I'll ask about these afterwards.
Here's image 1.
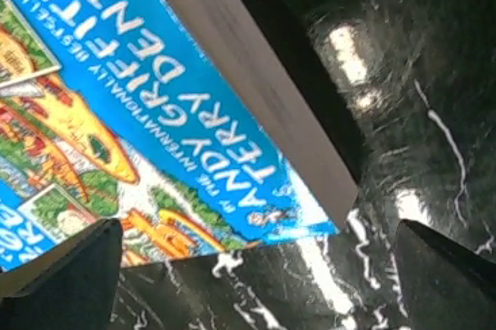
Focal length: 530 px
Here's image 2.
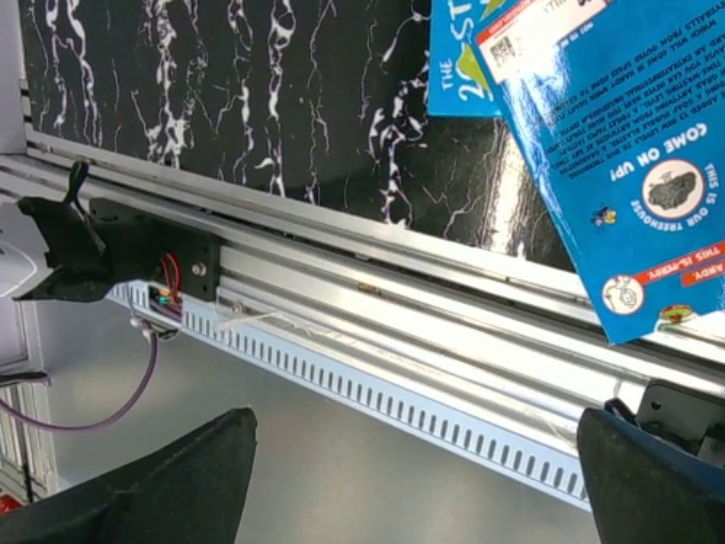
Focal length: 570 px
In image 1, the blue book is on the left.
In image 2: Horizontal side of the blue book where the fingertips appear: left
